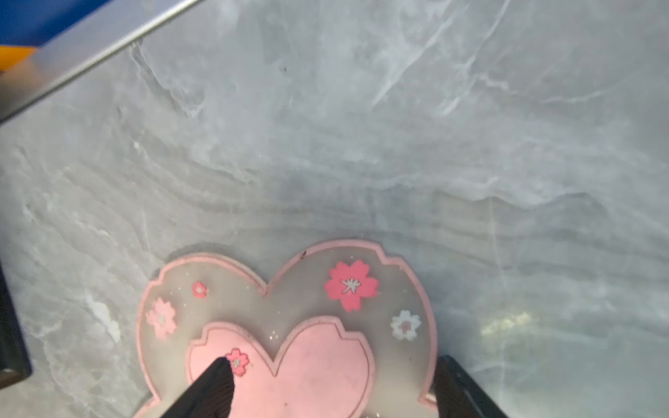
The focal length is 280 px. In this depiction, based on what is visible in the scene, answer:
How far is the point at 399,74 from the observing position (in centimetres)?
9.9

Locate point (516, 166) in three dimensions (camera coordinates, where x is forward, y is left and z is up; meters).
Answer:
(0.092, -0.060, 0.013)

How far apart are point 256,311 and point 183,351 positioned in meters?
0.038

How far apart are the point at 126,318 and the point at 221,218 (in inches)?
2.43

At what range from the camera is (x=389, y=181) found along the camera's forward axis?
0.100 meters

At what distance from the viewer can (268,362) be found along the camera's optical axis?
0.354ft

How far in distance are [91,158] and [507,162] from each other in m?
0.168

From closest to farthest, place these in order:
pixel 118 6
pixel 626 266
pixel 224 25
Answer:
1. pixel 626 266
2. pixel 224 25
3. pixel 118 6

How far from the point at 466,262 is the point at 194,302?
106 mm

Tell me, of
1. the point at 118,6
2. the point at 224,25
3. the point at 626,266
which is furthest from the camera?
the point at 118,6

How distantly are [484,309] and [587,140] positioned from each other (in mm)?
60

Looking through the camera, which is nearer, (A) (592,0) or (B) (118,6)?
(A) (592,0)

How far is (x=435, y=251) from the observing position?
0.097m

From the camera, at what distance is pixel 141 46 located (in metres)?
0.118

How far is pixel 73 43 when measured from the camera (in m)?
0.145

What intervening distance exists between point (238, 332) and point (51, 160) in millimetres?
115

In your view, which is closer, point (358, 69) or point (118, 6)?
point (358, 69)

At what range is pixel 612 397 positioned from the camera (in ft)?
0.288

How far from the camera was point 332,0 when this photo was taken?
0.103 meters

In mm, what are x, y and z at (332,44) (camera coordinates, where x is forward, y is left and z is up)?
(103, 1, 57)

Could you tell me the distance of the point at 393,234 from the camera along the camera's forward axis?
10.0cm

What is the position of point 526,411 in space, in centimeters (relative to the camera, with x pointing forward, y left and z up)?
(9.2, -6.4, -6.3)
